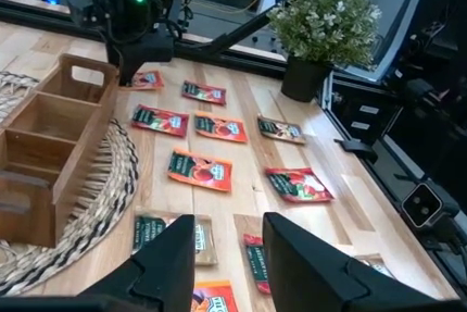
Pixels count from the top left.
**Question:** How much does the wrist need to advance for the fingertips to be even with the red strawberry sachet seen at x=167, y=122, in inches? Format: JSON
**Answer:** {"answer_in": 15.3}

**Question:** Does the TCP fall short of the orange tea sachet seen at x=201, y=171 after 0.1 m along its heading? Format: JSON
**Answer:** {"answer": true}

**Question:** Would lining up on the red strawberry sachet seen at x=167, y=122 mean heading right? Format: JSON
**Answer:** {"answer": false}

